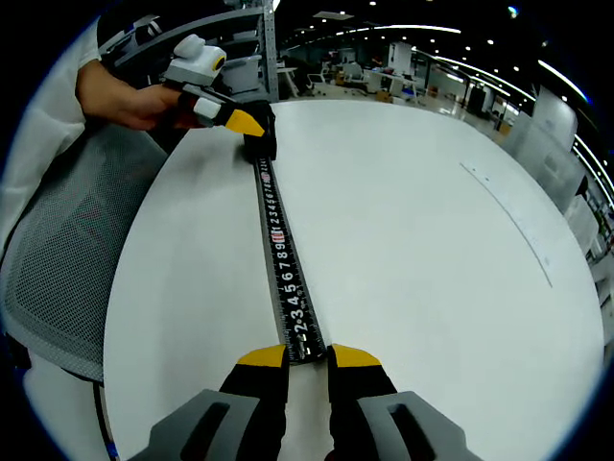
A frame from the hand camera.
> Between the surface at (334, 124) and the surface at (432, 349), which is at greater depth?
surface at (334, 124)
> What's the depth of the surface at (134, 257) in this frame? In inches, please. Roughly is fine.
7
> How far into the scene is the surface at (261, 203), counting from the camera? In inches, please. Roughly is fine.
8
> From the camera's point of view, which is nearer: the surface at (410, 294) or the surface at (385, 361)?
surface at (385, 361)
